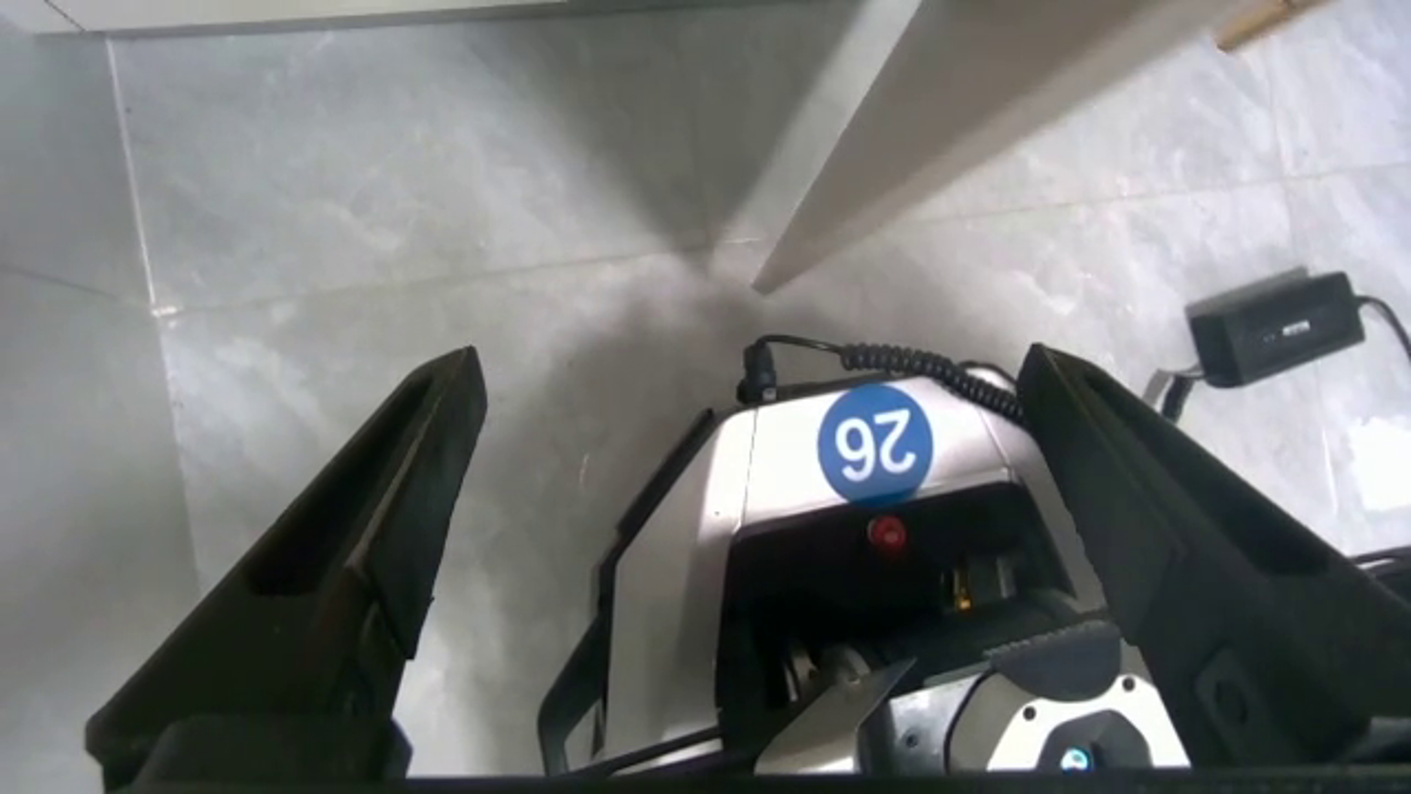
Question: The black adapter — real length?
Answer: 8.7 inches.

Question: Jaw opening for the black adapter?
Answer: 4.5 inches.

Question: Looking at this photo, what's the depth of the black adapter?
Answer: 36.0 inches.

